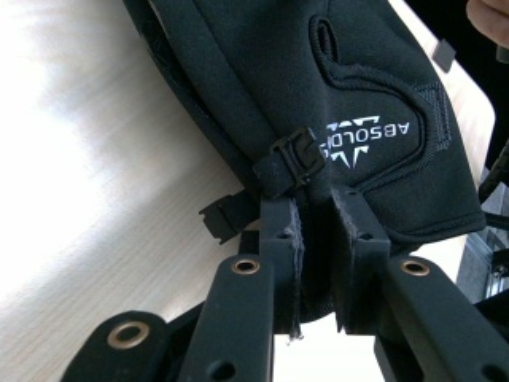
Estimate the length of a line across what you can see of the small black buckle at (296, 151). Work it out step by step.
True size ~ 1.2 cm
Edge pixels: (289, 137), (310, 175)
Size in pixels = sqrt((310 - 289)**2 + (175 - 137)**2) = 43 px
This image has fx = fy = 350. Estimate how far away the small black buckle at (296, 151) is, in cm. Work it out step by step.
Depth = focal length * true size / size in pixels = 350 * 1.2 / 43 = 9.8 cm
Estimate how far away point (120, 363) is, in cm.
5.1
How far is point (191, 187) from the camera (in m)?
0.154
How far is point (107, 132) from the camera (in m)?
0.143
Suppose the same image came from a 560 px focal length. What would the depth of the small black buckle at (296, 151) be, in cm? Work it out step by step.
Depth = focal length * true size / size in pixels = 560 * 1.2 / 43 = 15.6 cm
